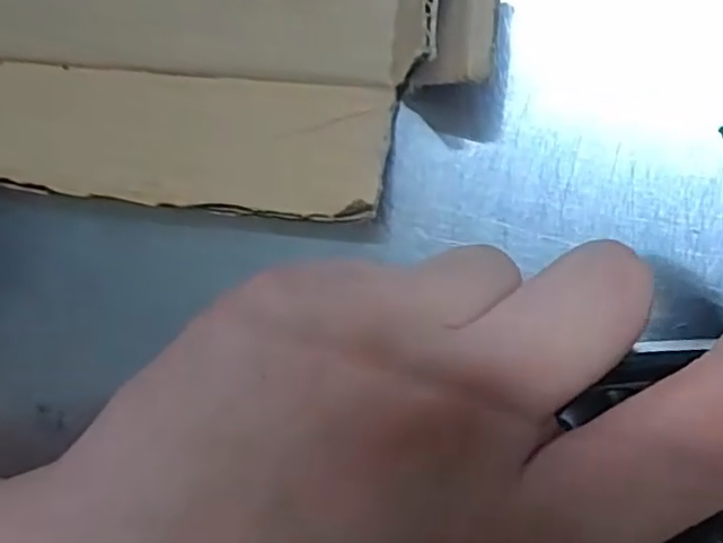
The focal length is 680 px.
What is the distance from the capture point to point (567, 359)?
113 millimetres

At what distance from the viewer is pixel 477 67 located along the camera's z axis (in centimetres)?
14.4

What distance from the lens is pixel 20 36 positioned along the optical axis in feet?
0.645

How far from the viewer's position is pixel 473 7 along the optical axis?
0.145m

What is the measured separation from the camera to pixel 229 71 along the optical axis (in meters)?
0.188

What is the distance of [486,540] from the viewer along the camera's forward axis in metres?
0.101
